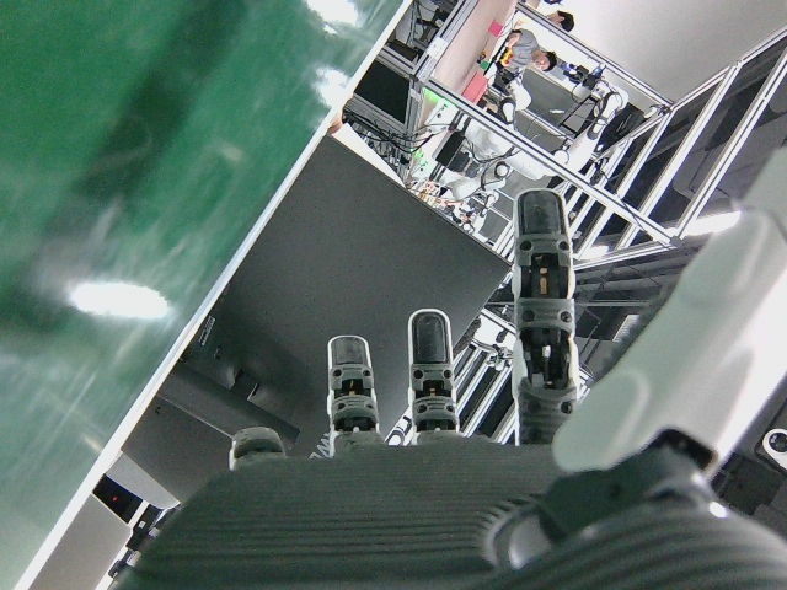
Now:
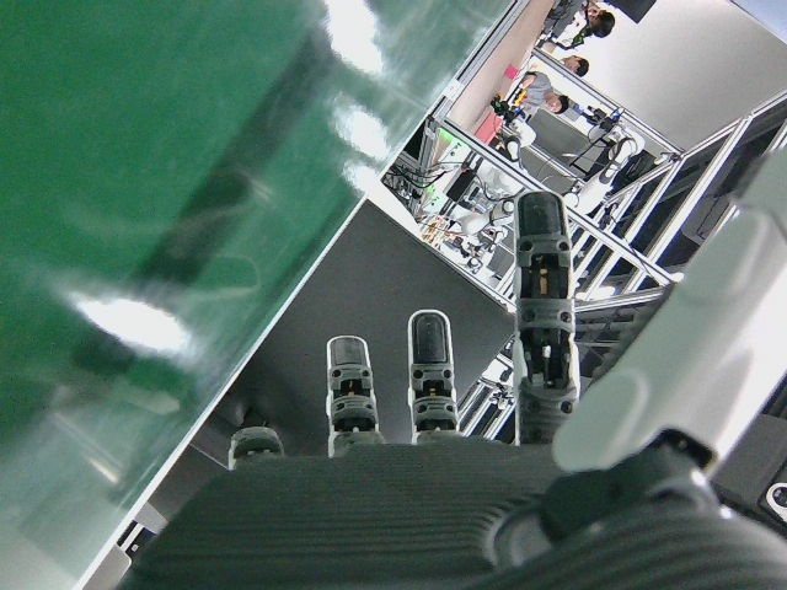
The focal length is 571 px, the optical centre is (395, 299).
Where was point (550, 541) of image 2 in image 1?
on the gripper
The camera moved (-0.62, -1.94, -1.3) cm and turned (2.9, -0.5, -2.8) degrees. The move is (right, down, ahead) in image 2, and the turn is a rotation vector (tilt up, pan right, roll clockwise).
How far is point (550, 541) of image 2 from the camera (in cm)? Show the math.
Match in image 1: it moves with the camera, so can't triangulate
Depth by eye ~ 7.0 cm
